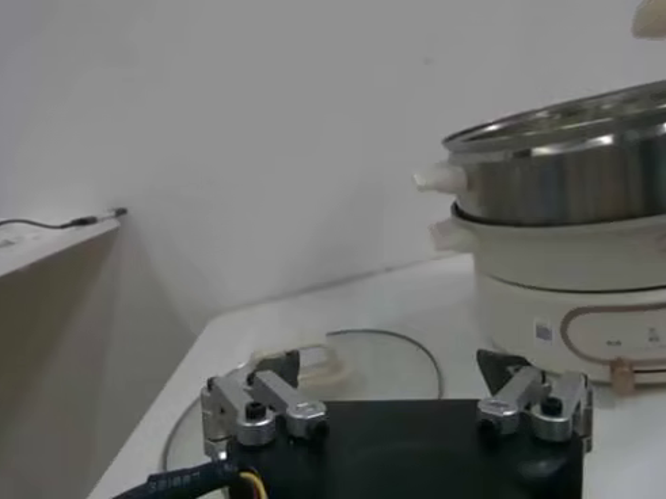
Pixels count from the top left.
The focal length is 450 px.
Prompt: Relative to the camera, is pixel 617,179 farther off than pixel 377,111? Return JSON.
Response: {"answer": false}

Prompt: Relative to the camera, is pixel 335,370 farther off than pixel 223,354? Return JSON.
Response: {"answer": false}

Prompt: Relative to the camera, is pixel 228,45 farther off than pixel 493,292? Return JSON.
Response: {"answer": true}

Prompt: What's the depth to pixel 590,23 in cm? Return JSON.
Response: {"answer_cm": 66.6}

